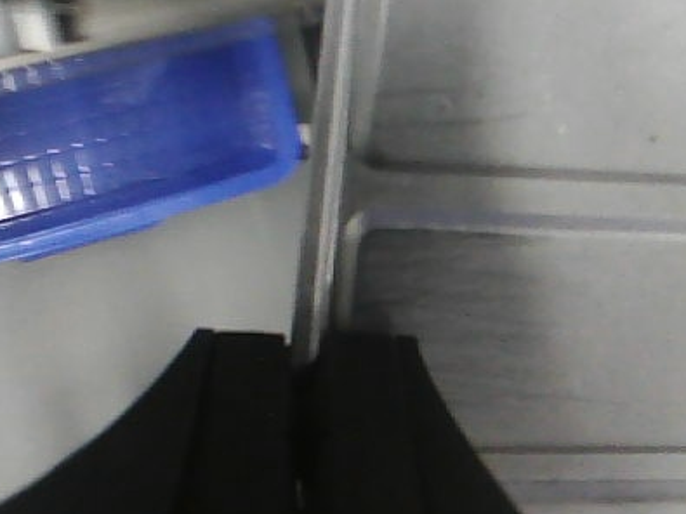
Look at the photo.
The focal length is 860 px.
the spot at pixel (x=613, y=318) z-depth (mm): 148
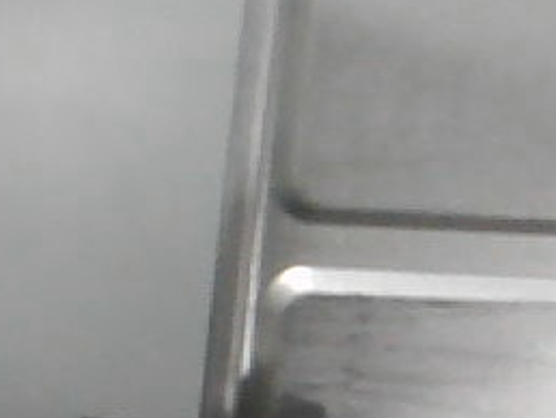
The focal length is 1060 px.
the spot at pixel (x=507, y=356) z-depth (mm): 163
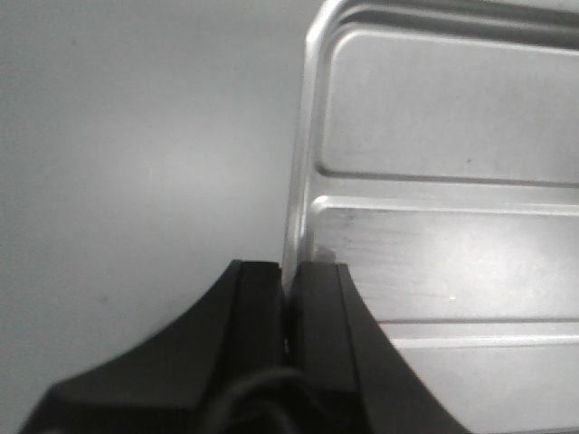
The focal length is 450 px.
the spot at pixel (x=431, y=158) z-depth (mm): 144
